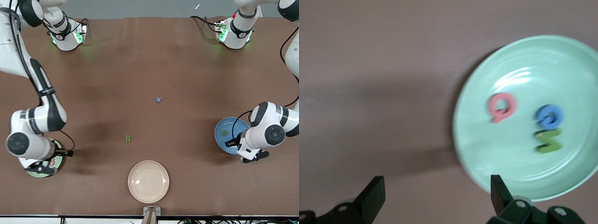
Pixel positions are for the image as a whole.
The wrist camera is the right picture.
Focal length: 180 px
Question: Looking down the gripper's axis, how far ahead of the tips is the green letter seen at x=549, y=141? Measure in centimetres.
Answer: about 6.7 cm

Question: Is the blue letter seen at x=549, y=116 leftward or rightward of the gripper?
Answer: right

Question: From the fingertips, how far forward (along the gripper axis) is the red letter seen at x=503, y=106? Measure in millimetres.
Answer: about 63 mm

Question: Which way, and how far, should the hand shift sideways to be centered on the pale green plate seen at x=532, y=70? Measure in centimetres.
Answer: right: 10.9 cm

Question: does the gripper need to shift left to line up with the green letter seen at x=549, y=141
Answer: no

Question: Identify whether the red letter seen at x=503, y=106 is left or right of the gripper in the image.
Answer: right

